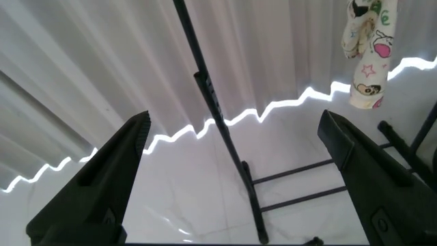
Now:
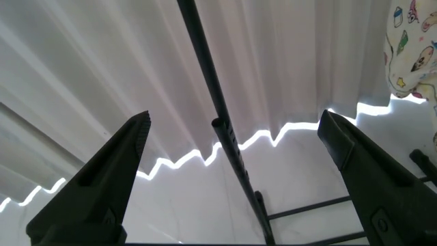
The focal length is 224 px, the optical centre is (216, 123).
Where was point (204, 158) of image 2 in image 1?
[196, 132]
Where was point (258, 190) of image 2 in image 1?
[244, 160]
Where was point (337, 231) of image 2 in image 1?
[312, 190]
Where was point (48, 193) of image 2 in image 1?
[55, 171]
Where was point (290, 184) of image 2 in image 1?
[273, 153]
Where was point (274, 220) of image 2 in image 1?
[258, 184]
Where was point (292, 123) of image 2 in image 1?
[276, 101]
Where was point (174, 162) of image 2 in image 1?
[170, 136]
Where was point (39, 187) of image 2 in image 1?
[46, 165]
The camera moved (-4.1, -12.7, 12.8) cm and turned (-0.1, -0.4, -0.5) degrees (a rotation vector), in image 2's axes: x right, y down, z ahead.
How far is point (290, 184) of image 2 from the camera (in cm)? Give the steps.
Same point in image 1: (273, 153)
Lens distortion: small
Corrected for the turn = (273, 153) rotated by (0.1, 0.4, 0.5) degrees = (274, 153)
Disparity in y = 153 - 184 = -31 px
Pixels from centre = 153 - 123 = 30 px
Depth = (focal length * move down - pixels from centre * move ahead) / disparity = (224 * (-12.7) - 30 * 12.8) / (-31) = (-2844.8 - 384) / (-31) = -3228.8 / (-31) = 104.2 cm
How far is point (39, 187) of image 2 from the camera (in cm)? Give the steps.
Same point in image 1: (46, 165)
Lens distortion: small
Corrected for the turn = (46, 165) rotated by (0.1, 0.4, 0.5) degrees = (48, 163)
Disparity in y = 163 - 187 = -24 px
Pixels from centre = 163 - 123 = 40 px
Depth = (focal length * move down - pixels from centre * move ahead) / disparity = (224 * (-12.7) - 40 * 12.8) / (-24) = (-2844.8 - 512) / (-24) = -3356.8 / (-24) = 139.9 cm
